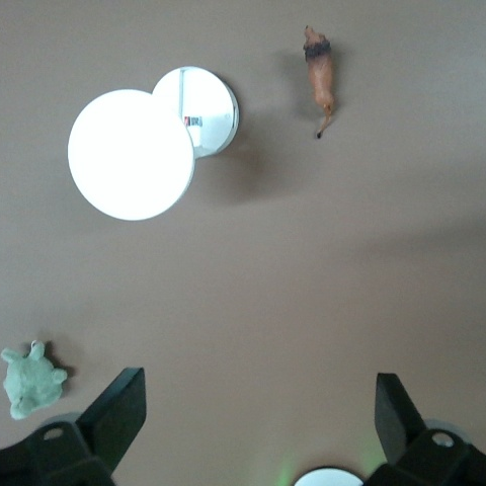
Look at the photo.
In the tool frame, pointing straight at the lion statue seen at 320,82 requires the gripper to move up.
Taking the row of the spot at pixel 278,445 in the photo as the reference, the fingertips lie above it.
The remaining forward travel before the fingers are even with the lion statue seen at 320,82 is 0.345 meters.
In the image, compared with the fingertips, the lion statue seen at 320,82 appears higher.
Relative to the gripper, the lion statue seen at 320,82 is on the right.
